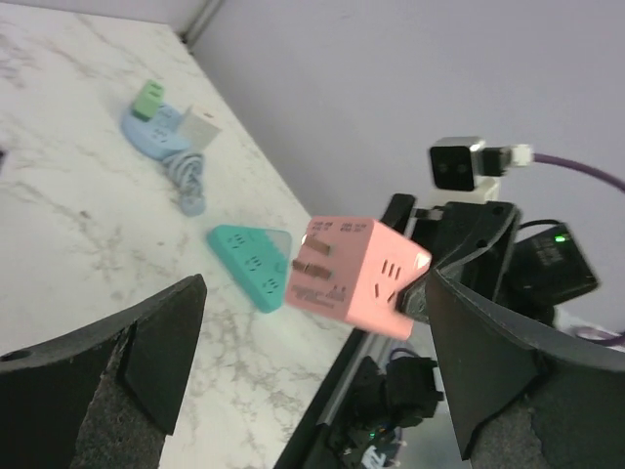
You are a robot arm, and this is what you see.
On a slide of this picture viewed from its printed side, which way from the teal power strip is the plug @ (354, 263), right or left?
=> right
Between the claim that the teal power strip is further left than the plug and the claim that the plug is further left than the teal power strip, which is mistaken, the second claim or the first claim?
=> the second claim
Advising a photographer using on-camera flash on two matching objects: which risks being underexposed, the plug or the teal power strip?
=> the teal power strip
